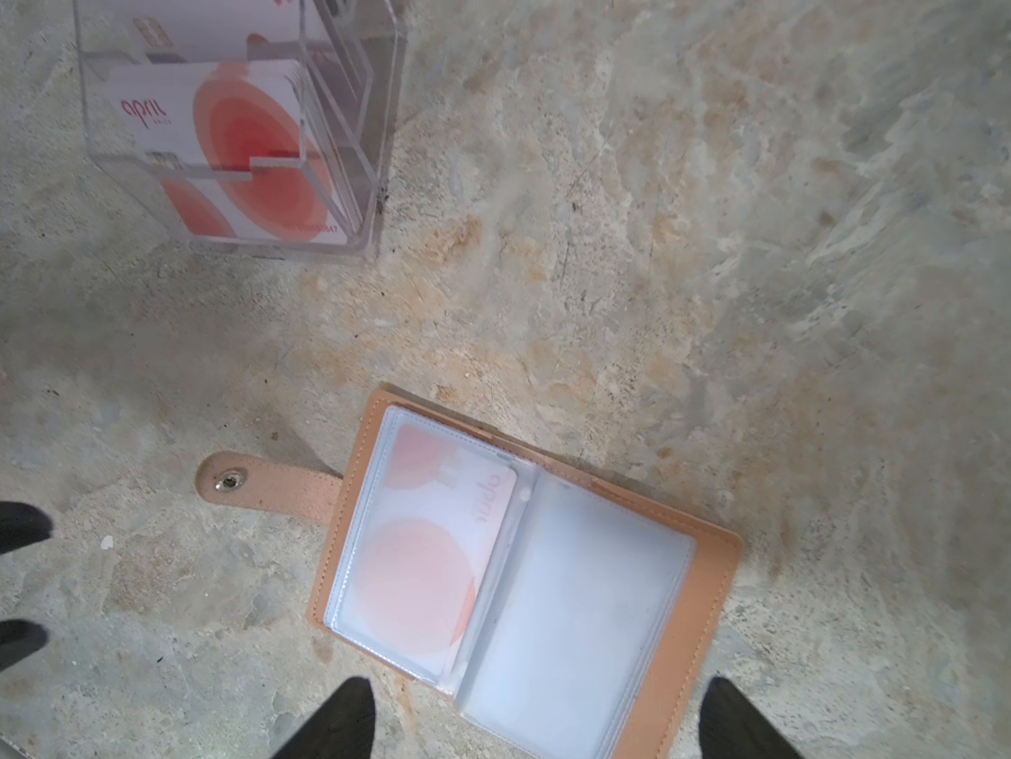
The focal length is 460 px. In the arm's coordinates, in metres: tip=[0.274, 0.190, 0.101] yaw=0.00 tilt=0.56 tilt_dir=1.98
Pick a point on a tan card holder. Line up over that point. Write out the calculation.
Tan card holder: at (535, 593)
Going straight down, the gripper lands at: (585, 591)
Gap right in the image ≈ -0.020 m
Gap up in the image ≈ -0.003 m
Image right, in the arm's axes = (cos(yaw), sin(yaw)) = (cos(0.00), sin(0.00)) = (1.000, 0.000)
Image up, in the arm's axes = (-sin(yaw), cos(yaw)) = (0.000, 1.000)
Move = gap right × image right + gap up × image up = -0.020 × (1.000, 0.000) + (-0.003) × (0.000, 1.000) = (-0.020, -0.003) m
New position = tip + move = (0.274, 0.190) + (-0.020, -0.003) = (0.254, 0.187) m
Distance to move = √((-0.020)² + (-0.003)²) = 0.02022 m
Lined up before the move (within 0.02 m)? 0.02022 ≥ 0.02, so no
